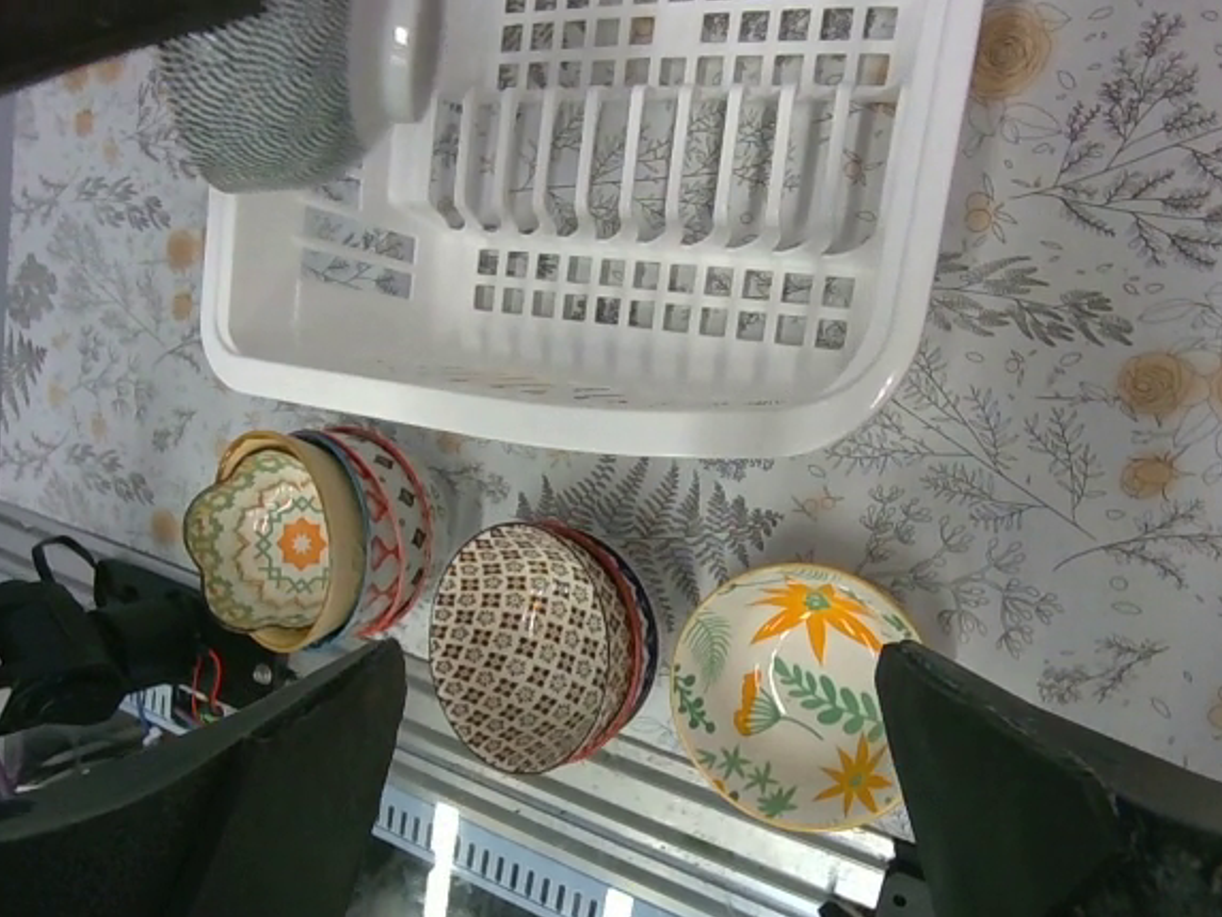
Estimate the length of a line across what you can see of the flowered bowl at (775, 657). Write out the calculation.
Actual size: about 12.2 cm
Edge pixels: (778, 826), (802, 565)
Size in pixels = sqrt((802 - 778)^2 + (826 - 565)^2) = 262 px
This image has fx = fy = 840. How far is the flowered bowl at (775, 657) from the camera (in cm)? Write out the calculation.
Depth = focal length * actual size / size in pixels = 840 * 12.2 / 262 = 39.1 cm
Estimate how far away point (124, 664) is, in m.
0.538
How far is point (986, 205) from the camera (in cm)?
37.5
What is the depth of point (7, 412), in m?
0.694
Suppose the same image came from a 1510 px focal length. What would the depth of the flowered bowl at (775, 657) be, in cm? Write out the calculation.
Depth = focal length * actual size / size in pixels = 1510 * 12.2 / 262 = 70.3 cm
